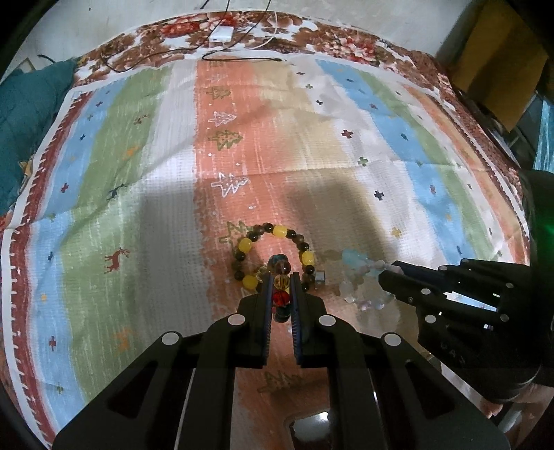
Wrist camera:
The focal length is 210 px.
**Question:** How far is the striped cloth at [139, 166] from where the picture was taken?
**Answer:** 21.9 centimetres.

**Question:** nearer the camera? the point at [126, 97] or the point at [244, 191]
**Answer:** The point at [244, 191].

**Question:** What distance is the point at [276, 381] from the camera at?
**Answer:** 15.7 centimetres.

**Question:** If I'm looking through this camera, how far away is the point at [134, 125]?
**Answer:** 25.5 centimetres.

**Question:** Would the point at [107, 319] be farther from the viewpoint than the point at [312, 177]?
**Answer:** No.

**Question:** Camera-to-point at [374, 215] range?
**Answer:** 25.3 centimetres.

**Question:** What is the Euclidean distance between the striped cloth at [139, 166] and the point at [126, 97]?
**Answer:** 23.7 centimetres.

